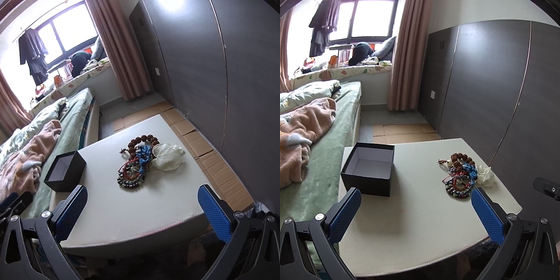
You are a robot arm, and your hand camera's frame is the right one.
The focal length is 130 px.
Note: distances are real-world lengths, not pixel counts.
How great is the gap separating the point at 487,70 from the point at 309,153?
1.02 metres

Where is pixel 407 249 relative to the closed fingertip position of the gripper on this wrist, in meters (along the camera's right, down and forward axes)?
(-0.016, 0.143, 0.042)

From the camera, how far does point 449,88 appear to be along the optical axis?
1165 millimetres

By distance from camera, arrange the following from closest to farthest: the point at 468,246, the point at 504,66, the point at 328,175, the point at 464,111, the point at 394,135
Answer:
1. the point at 468,246
2. the point at 328,175
3. the point at 504,66
4. the point at 464,111
5. the point at 394,135

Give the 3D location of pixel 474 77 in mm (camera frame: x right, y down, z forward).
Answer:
(403, -460, 842)

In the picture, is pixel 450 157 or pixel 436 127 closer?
pixel 450 157

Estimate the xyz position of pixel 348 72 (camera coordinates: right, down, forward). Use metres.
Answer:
(-0.894, -0.877, 1.359)

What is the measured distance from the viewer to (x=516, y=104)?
56.4 cm

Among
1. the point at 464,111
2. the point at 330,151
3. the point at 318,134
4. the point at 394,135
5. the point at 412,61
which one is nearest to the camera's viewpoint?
the point at 330,151

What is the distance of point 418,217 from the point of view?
0.23 m

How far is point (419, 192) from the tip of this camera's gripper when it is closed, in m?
0.18

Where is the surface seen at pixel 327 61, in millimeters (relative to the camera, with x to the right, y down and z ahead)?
(-1578, -1417, 1579)

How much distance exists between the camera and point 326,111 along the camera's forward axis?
48.4 centimetres

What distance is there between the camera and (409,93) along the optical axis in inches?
67.64

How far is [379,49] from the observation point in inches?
63.38

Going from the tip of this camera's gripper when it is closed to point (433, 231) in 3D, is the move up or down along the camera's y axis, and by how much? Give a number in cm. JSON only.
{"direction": "down", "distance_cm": 12.9}

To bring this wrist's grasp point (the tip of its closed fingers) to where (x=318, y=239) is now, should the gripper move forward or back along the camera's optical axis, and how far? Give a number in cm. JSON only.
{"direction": "back", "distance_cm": 9.2}

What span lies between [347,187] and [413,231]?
0.17 m

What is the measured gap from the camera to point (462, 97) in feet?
3.29

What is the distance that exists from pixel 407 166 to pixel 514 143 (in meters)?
0.61

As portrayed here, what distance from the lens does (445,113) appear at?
1.28 metres

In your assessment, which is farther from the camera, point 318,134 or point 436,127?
point 436,127

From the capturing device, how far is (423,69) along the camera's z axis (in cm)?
166.3

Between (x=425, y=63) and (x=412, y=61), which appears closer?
(x=412, y=61)

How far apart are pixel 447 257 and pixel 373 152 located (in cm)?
29.9

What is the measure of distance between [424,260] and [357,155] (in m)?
0.29

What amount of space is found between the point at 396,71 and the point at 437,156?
1.41 metres
